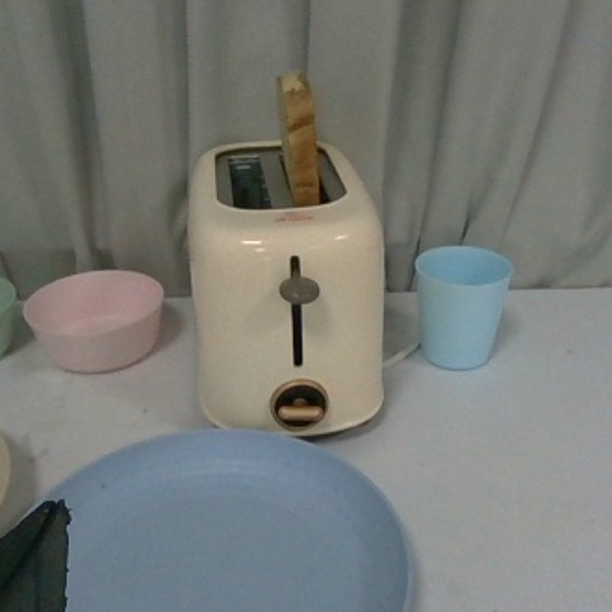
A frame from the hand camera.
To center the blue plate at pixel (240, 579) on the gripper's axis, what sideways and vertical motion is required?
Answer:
3.2 cm left, 26.4 cm down
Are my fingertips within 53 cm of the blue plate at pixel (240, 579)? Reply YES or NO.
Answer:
YES
